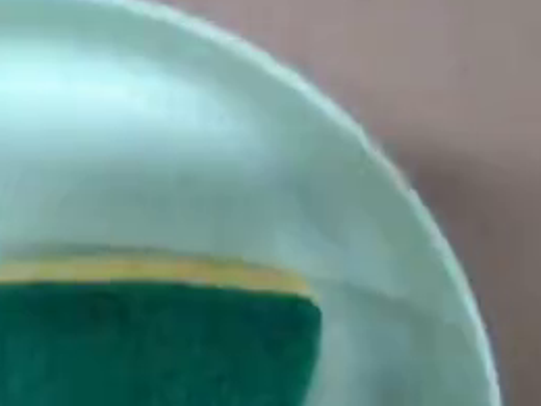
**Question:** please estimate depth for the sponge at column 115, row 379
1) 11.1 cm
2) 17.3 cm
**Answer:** 1) 11.1 cm

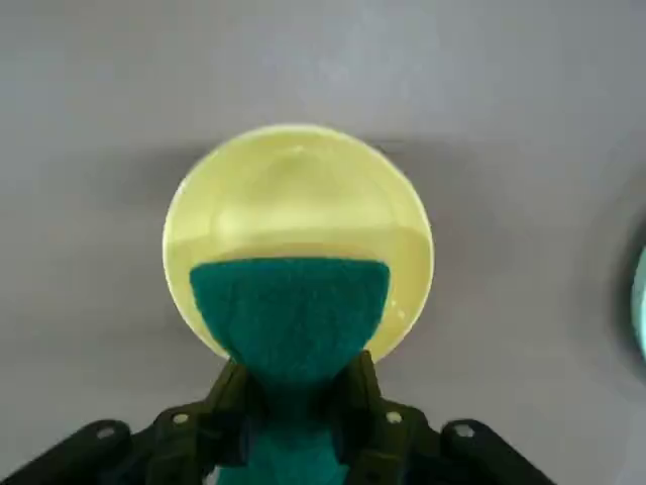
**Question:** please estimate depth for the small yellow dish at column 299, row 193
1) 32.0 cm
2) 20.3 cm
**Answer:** 2) 20.3 cm

